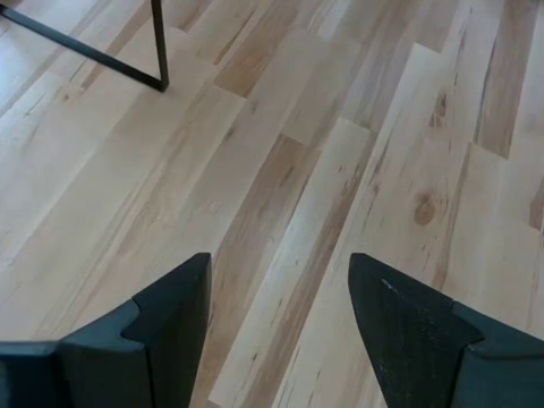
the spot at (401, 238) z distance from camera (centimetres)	33.3
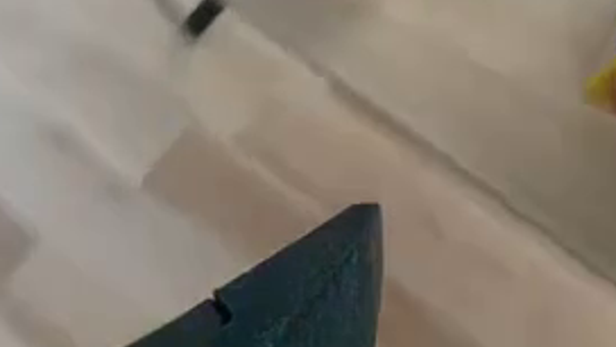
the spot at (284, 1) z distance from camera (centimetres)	24.6
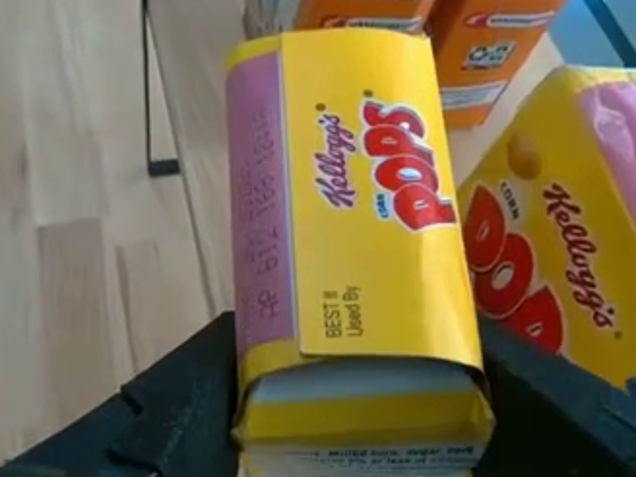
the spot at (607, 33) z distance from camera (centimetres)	198.0
